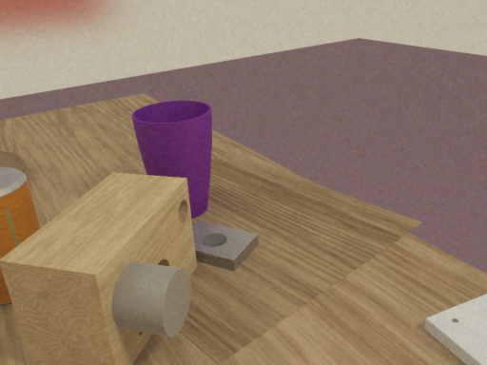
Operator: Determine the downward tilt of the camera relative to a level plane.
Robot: Approximately 25°
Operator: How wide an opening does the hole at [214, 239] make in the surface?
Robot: Approximately 27 millimeters
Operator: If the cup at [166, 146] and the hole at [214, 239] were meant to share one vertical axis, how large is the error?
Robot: Approximately 107 millimeters
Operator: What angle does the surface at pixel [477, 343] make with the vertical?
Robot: Approximately 90°
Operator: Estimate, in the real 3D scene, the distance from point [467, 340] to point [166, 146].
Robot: Approximately 331 millimeters
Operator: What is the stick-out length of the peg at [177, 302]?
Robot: Approximately 38 millimeters
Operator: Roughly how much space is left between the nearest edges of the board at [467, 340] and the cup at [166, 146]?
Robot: Approximately 279 millimeters
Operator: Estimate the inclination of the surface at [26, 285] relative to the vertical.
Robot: Approximately 0°
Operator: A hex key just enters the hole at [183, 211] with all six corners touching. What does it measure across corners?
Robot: Approximately 21 millimeters
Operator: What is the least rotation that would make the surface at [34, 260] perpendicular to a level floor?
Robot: Approximately 88°
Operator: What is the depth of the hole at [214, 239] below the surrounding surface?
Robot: Approximately 12 millimeters
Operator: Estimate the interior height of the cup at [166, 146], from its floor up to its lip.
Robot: Approximately 119 millimeters
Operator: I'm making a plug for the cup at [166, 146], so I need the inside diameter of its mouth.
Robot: Approximately 84 millimeters
